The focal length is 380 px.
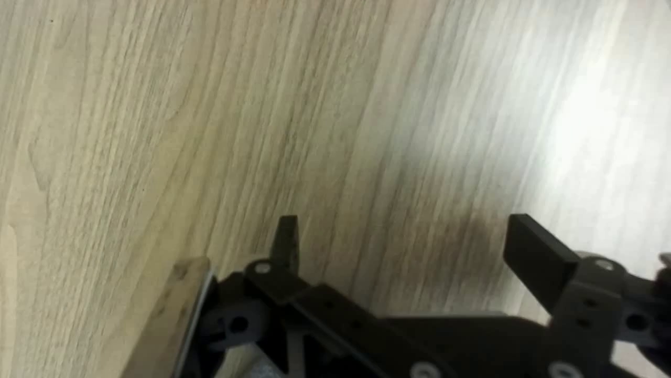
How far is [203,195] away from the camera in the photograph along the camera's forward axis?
0.683ft

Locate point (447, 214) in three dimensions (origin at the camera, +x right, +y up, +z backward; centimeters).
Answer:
(5.3, -1.1, -18.3)

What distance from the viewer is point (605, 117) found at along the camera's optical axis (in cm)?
17.0

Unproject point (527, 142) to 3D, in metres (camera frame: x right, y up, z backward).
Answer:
(0.087, 0.022, -0.176)

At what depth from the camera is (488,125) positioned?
0.588 feet

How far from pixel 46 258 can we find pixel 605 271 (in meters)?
0.274

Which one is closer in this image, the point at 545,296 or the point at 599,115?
the point at 545,296

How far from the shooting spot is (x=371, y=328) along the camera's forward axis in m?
0.082

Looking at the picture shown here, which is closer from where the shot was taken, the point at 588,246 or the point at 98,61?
the point at 588,246

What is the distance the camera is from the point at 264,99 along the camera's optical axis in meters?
0.202

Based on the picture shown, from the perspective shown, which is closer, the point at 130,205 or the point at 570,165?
the point at 570,165

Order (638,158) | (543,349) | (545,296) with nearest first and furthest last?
1. (543,349)
2. (545,296)
3. (638,158)

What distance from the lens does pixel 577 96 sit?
172mm

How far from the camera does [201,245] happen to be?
0.683 ft

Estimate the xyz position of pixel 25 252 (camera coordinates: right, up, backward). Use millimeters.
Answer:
(-185, -37, -229)

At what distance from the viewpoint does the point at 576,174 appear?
17.2 centimetres

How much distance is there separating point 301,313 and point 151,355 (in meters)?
0.032

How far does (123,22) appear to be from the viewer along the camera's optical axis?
21.8cm

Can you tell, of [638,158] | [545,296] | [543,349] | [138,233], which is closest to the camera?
[543,349]

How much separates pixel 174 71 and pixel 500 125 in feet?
0.565

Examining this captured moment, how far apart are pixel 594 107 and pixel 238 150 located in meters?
0.171

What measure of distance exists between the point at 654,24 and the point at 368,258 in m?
0.162

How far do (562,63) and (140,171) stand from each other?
0.721 ft
